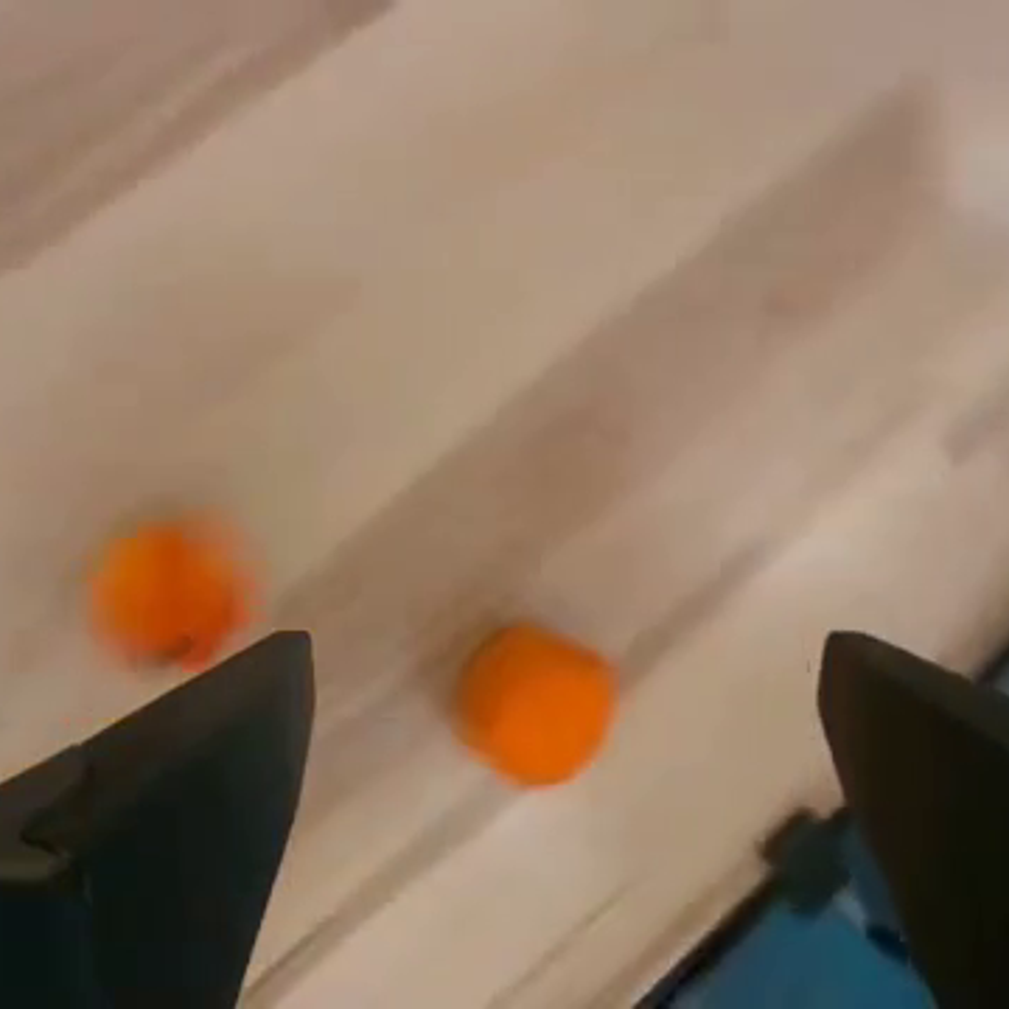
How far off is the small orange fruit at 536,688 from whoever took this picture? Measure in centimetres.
22.6 centimetres, roughly.
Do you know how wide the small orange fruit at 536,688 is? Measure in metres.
The small orange fruit at 536,688: about 0.039 metres.
